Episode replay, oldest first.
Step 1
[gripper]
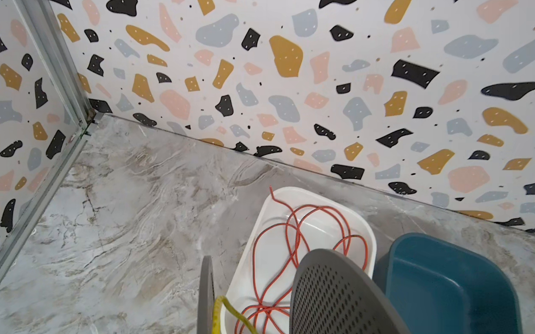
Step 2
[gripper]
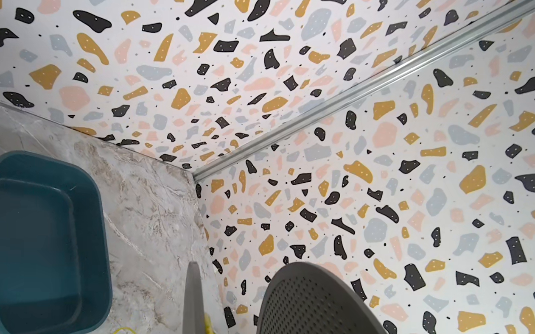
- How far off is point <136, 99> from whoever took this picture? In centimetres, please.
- 55.2 cm.
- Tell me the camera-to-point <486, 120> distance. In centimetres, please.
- 78.0 cm.
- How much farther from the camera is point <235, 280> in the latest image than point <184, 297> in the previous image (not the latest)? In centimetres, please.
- 47.9 cm.
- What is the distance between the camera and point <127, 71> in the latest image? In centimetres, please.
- 48.6 cm.
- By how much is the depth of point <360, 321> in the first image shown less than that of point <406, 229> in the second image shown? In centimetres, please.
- 66.8 cm.
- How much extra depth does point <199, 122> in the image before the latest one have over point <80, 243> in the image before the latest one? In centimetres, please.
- 14.6 cm.
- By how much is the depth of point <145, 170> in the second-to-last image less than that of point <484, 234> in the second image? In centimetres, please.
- 26.0 cm.
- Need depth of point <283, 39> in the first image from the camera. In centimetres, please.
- 40.7 cm.
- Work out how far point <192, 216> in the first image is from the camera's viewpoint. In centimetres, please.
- 45.3 cm.
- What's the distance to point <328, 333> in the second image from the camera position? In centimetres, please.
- 12.4 cm.
